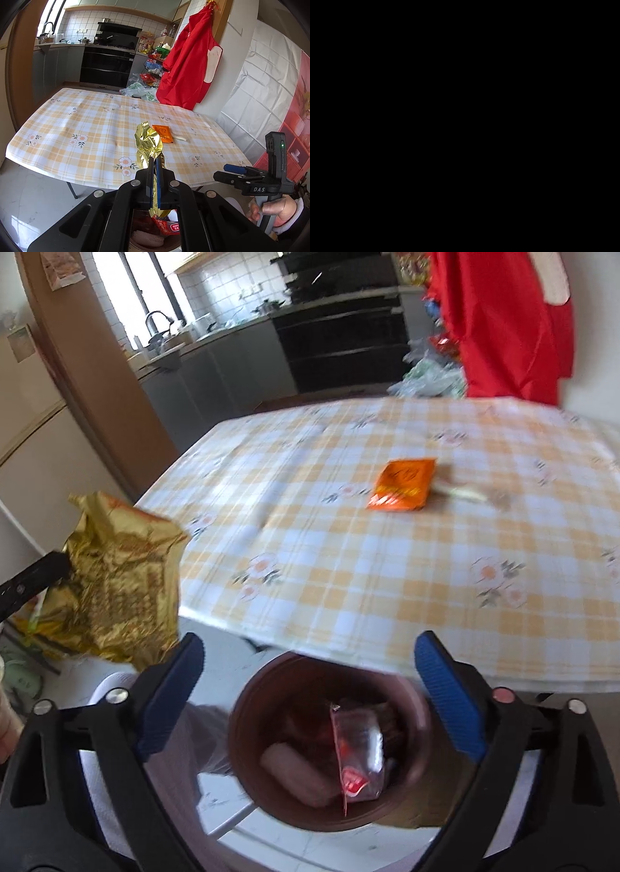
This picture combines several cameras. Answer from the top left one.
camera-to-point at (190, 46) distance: 598 mm.
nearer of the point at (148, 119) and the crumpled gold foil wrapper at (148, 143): The crumpled gold foil wrapper at (148, 143).
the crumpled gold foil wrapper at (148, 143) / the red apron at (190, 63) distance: 712 mm.
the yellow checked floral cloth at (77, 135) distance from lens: 349 mm.
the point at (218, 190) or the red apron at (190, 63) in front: The red apron at (190, 63).
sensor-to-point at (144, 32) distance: 1801 mm.
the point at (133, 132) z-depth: 465 mm.
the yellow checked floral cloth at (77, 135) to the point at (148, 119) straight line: 338 mm.
